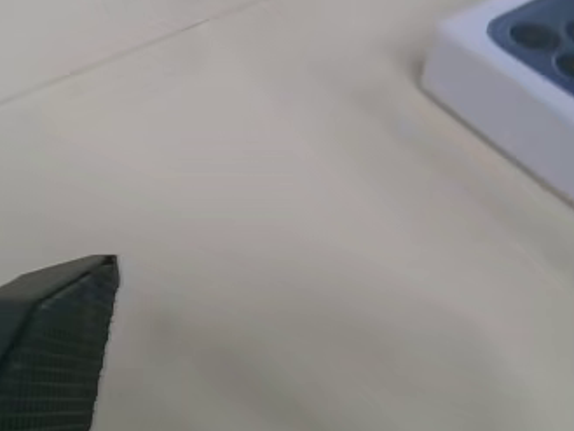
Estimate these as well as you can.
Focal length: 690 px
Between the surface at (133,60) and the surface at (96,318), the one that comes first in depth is the surface at (96,318).
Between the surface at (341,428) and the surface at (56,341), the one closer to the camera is the surface at (56,341).
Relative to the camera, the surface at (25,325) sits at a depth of seven centimetres.
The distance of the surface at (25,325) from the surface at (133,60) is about eighteen centimetres.
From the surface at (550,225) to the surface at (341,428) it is ten centimetres.
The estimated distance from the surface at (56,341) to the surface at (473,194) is sixteen centimetres.
